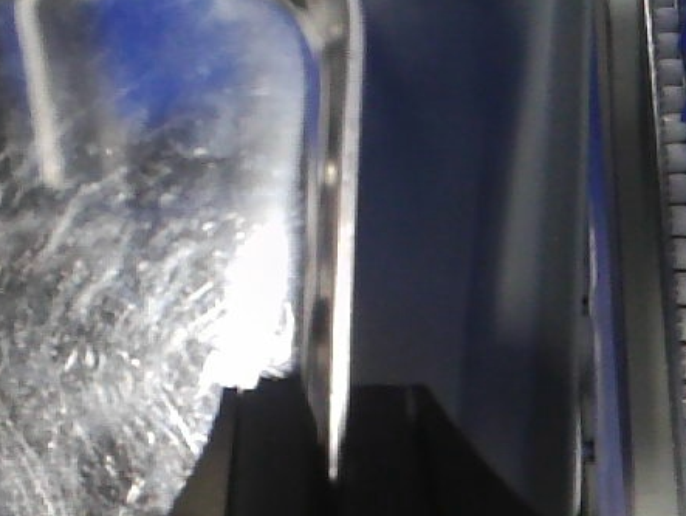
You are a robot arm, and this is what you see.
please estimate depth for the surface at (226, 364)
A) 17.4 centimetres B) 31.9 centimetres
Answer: A
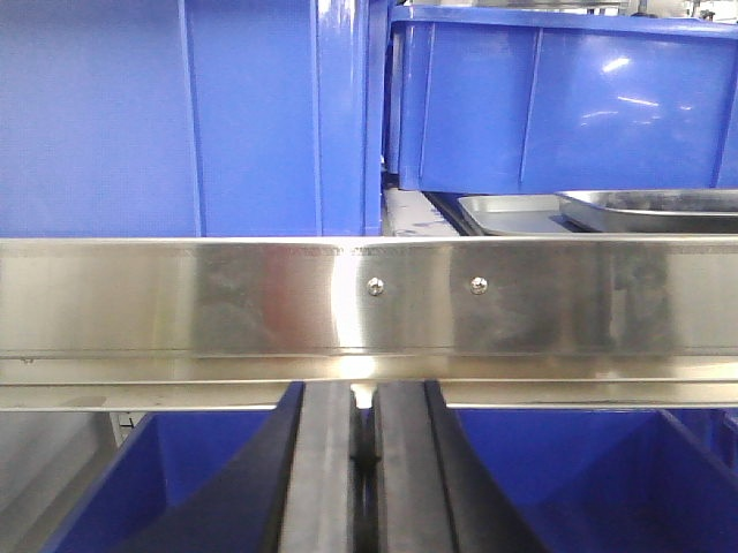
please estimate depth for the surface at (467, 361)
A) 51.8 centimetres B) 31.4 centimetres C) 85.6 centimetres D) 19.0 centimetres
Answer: B
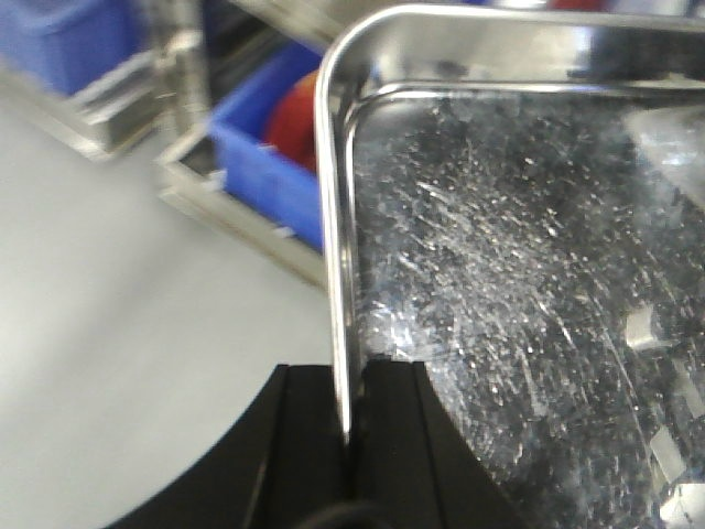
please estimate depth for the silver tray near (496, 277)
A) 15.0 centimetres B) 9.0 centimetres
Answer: A
